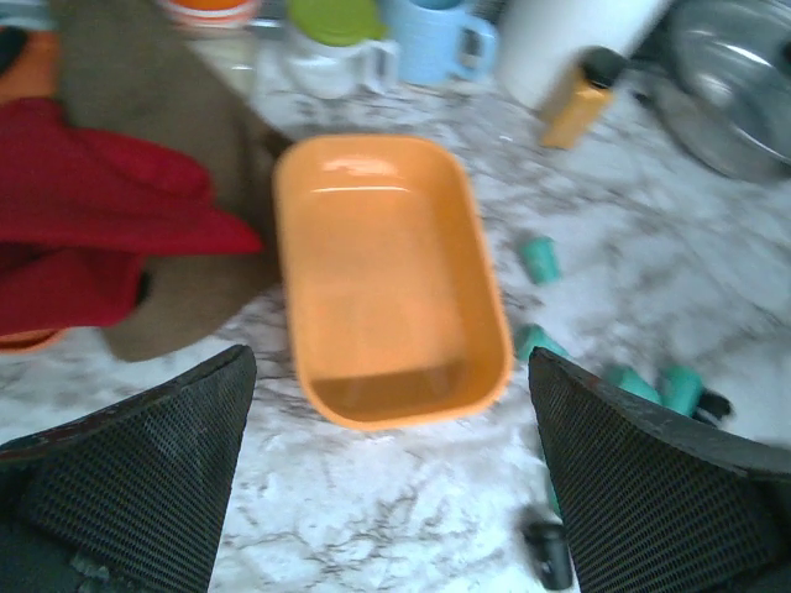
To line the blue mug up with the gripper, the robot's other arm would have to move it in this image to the left.
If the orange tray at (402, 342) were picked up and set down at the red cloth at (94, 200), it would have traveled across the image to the left.
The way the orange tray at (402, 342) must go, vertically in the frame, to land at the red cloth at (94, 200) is up.
